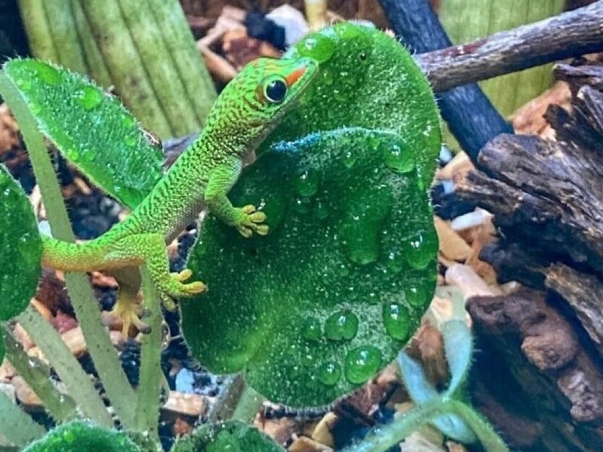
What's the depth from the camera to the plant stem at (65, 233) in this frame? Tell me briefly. Estimated at 192 millimeters.
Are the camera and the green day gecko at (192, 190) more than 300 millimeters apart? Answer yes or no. no
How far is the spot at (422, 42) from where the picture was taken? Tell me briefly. 246 millimeters.
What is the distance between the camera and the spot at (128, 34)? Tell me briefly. I'd estimate 275 millimeters.
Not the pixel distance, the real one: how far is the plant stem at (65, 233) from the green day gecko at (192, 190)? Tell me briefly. My estimate is 19 millimeters.
